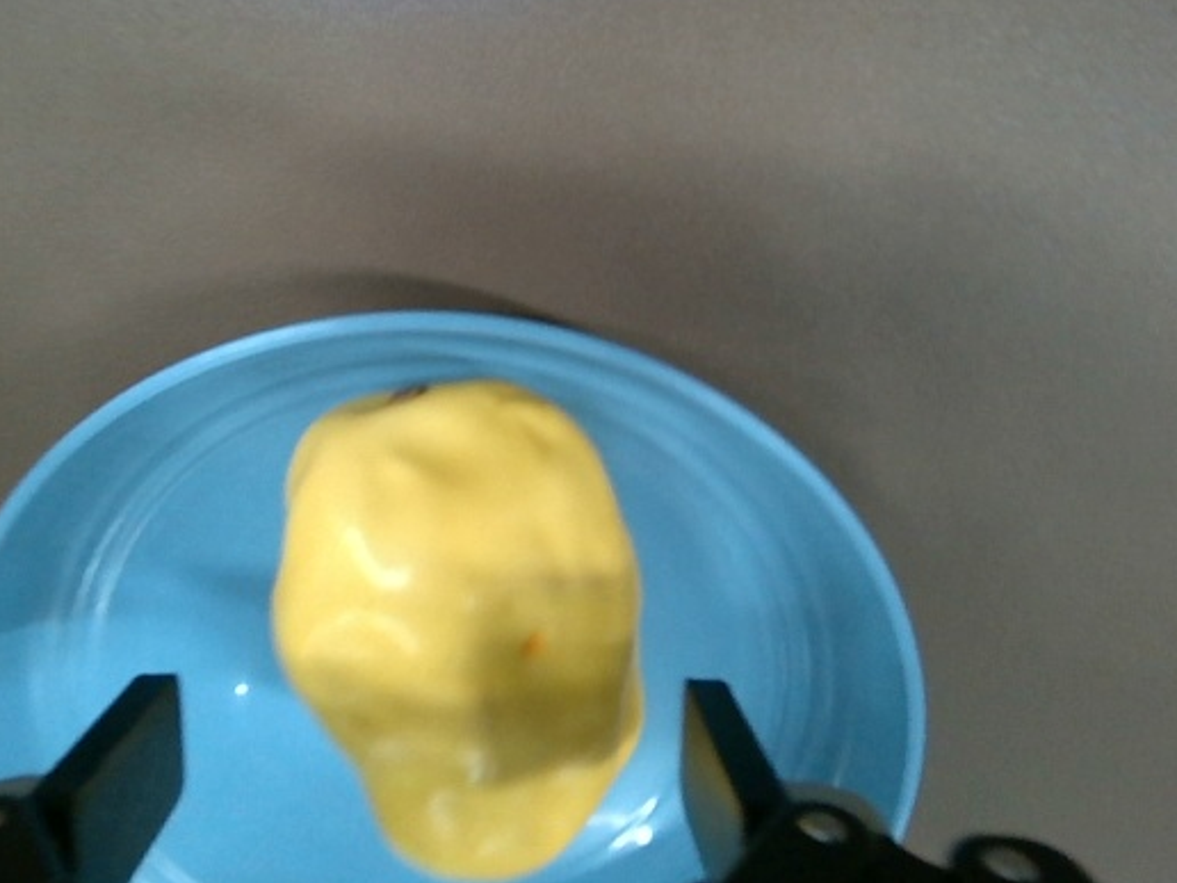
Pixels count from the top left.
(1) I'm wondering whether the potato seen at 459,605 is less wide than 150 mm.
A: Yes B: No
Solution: A
